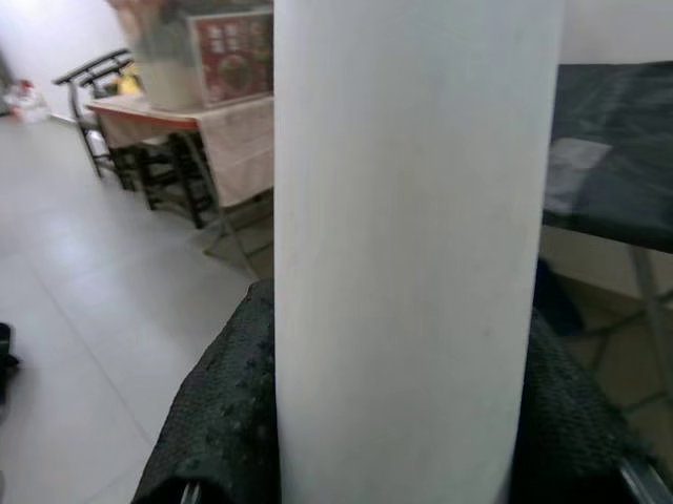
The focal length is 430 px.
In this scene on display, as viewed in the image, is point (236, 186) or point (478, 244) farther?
point (236, 186)

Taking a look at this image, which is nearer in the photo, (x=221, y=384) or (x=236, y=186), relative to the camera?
(x=221, y=384)

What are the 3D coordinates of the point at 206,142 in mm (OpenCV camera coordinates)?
(-303, -242, 946)

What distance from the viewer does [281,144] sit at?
0.202 ft

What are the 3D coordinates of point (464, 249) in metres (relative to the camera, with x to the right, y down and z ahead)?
(0.015, 0.000, 0.055)

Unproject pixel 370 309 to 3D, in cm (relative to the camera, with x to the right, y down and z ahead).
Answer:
(0.3, 0.7, 5.4)

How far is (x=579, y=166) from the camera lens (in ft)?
1.531

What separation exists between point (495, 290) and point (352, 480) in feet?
0.105

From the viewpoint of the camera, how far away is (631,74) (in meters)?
0.853

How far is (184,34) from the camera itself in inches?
35.32

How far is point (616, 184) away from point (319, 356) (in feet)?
1.530

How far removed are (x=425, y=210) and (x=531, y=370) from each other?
31 mm

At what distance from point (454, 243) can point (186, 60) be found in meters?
1.035

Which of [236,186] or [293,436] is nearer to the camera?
[293,436]

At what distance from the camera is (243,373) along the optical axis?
61 mm

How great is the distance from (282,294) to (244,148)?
101.1 cm

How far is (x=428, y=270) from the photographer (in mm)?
54

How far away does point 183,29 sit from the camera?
89.3 cm

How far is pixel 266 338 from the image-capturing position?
6.7cm

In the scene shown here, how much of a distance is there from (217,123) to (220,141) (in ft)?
0.129

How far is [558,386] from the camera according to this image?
6.0 cm
